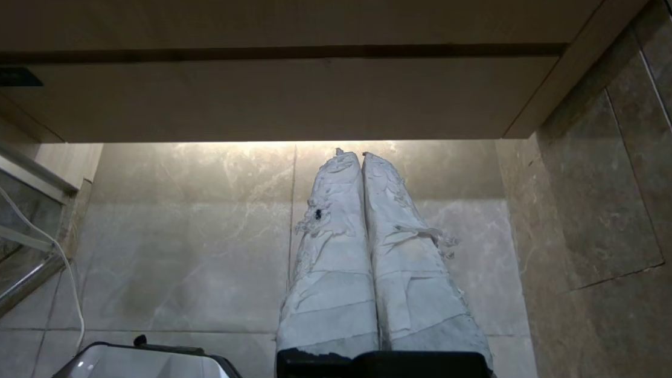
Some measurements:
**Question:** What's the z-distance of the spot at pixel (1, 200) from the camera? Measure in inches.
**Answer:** From the viewpoint of this photo, the spot at pixel (1, 200) is 33 inches away.

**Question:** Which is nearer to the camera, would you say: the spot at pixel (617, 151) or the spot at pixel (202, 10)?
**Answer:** Of the spot at pixel (617, 151) and the spot at pixel (202, 10), the camera is closer to the spot at pixel (202, 10).

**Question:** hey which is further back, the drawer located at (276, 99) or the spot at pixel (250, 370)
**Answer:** Of the drawer located at (276, 99) and the spot at pixel (250, 370), the camera is farther from the spot at pixel (250, 370).

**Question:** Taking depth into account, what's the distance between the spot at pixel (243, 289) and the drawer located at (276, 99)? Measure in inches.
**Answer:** The distance separating the spot at pixel (243, 289) and the drawer located at (276, 99) is roughly 19 inches.

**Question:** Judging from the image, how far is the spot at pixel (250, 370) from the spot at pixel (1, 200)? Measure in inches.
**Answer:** The spot at pixel (250, 370) and the spot at pixel (1, 200) are 26 inches apart.

